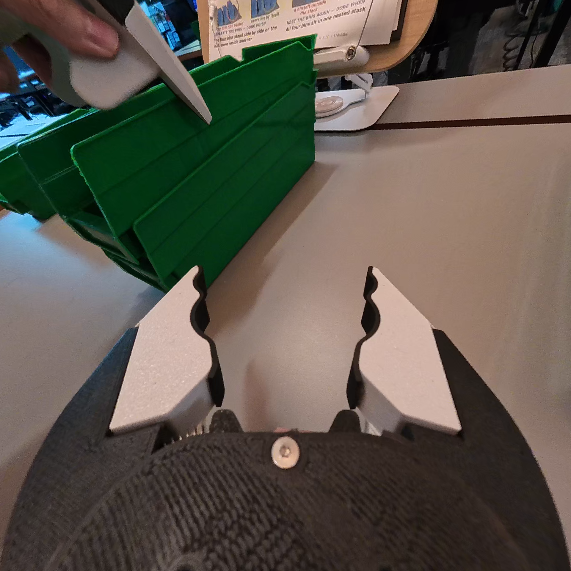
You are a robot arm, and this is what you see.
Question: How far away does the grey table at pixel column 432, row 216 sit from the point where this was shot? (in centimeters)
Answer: That's 24.0 cm.

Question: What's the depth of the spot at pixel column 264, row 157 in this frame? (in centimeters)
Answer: Approximately 26.0 cm.

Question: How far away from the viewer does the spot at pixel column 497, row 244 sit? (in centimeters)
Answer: I'd say 20.5 cm.

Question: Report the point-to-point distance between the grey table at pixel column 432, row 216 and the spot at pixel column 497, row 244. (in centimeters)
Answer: My estimate is 5.9 cm.

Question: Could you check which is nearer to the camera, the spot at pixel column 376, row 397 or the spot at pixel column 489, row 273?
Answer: Closer: the spot at pixel column 376, row 397

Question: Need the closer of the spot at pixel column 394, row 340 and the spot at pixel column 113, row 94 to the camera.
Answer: The spot at pixel column 394, row 340 is the nearer one.

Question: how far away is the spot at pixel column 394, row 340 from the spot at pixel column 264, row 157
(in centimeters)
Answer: Just about 24.5 cm.

